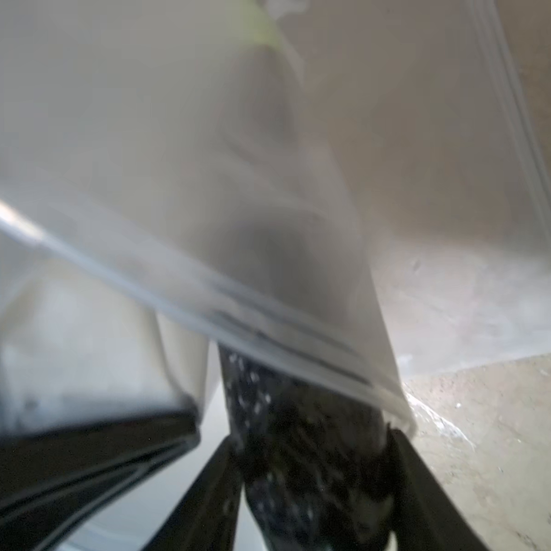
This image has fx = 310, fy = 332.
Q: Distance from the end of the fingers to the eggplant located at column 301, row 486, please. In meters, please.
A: 0.022
